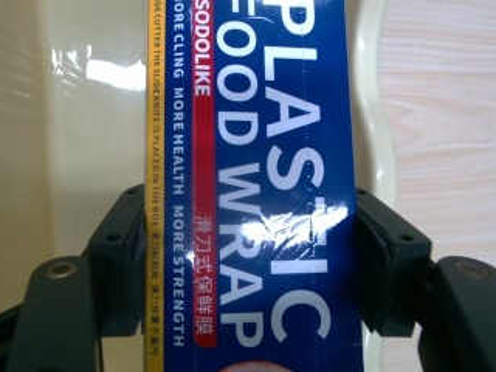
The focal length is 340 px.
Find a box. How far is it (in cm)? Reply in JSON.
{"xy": [251, 310], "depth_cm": 7.9}
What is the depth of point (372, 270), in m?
0.077
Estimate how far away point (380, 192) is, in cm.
10.2
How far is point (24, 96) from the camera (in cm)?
19.8
